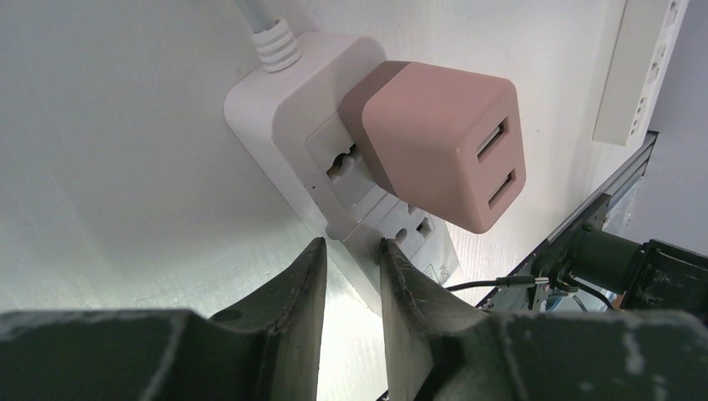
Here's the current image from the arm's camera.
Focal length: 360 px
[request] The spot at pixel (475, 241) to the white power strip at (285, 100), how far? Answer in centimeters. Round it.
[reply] Just about 22 centimeters.
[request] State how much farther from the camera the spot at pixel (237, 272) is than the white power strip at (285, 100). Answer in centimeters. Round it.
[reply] Close to 5 centimeters.
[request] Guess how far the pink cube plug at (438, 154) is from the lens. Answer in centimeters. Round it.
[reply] 9 centimeters, roughly.
